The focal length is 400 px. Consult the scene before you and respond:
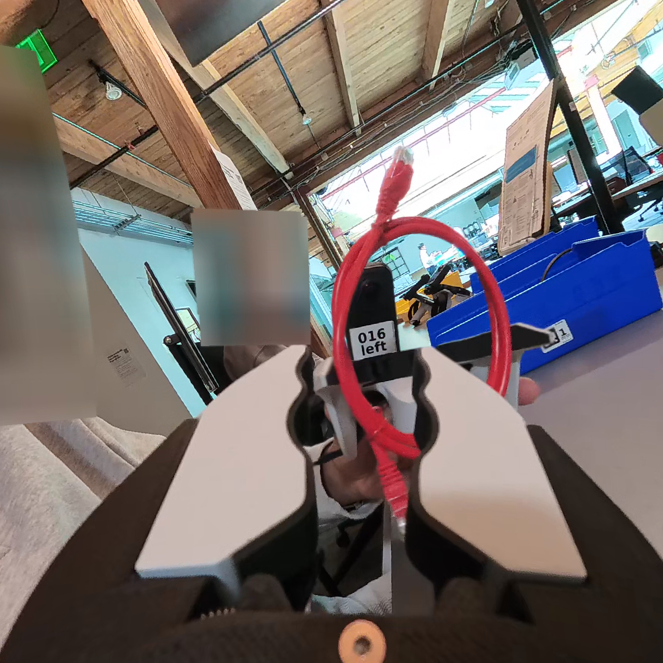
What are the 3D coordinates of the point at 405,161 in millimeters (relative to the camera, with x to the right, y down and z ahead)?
(42, -90, 227)

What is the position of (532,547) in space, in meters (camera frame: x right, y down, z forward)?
(0.034, 0.037, 0.061)

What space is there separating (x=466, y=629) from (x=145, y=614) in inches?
1.77

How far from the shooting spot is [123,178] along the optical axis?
487.2 centimetres

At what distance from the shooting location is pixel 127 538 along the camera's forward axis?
0.218 ft

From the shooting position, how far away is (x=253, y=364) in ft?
4.057

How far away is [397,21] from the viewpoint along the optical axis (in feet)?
15.719

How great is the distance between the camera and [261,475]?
0.078 metres

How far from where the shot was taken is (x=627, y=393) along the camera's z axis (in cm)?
33.7

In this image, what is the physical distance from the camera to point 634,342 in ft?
1.399

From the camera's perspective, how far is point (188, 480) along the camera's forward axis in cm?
7.8

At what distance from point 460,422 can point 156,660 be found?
0.233ft

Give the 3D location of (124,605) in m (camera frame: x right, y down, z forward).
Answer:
(-0.030, 0.041, 0.057)

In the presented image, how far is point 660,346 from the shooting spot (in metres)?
0.388
